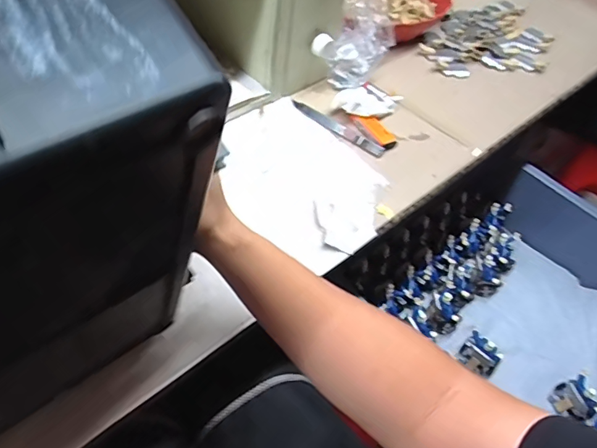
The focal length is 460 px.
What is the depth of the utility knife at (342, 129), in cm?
56.0
